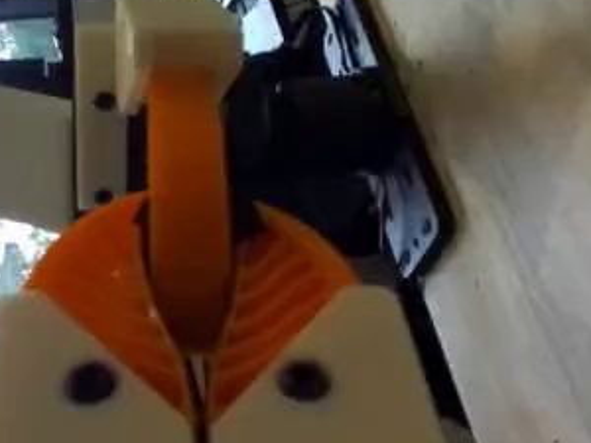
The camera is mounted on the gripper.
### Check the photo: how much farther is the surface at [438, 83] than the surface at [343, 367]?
approx. 26.5 cm

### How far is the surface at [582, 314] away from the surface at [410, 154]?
approx. 14.6 cm

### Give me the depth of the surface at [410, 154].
approx. 43.4 cm

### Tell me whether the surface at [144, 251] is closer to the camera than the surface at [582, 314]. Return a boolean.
true

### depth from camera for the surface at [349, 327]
approx. 15.4 cm

